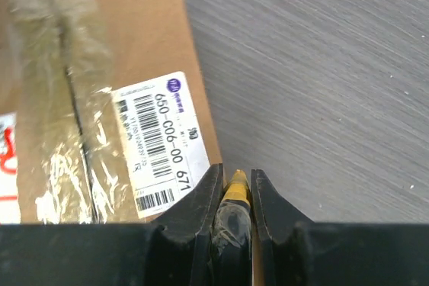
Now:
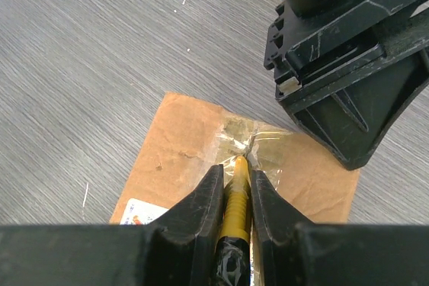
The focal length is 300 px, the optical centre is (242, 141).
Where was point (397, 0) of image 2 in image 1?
out of view
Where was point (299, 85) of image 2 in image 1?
out of view
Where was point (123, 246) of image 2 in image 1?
on the gripper
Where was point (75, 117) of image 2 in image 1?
out of view
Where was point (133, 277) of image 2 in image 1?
on the gripper
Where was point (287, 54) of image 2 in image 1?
moved
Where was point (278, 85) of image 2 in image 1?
moved
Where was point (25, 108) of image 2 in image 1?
out of view
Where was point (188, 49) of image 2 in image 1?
out of view
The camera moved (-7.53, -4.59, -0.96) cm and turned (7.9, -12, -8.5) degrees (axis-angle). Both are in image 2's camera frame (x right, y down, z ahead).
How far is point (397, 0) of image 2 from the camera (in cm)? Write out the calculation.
Match in image 1: out of view, so can't triangulate
Depth: about 10.5 cm
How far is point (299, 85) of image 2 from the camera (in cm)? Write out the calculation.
Match in image 1: out of view, so can't triangulate
Depth: about 12.9 cm
